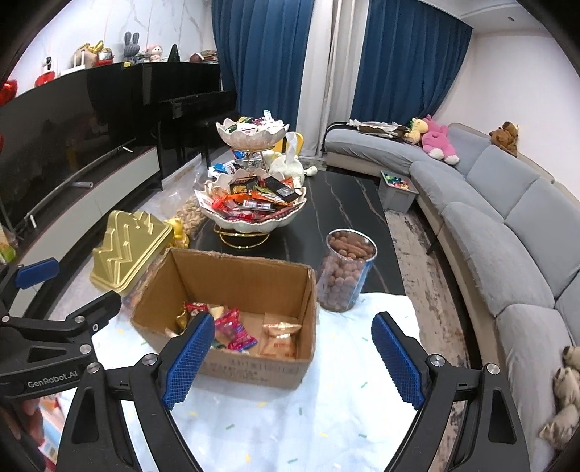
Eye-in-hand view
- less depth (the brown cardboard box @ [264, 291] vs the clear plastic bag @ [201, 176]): the brown cardboard box
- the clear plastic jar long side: 0.166 m
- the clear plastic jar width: 0.086 m
